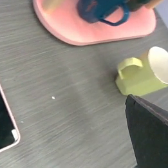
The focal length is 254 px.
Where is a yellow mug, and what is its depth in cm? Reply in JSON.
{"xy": [147, 73], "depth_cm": 48.6}
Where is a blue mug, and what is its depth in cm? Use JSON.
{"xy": [101, 4], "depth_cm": 50.5}
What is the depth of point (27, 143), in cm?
41.4
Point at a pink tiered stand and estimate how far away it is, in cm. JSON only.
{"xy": [76, 33], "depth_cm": 54.0}
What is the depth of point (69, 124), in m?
0.469
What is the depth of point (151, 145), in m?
0.109
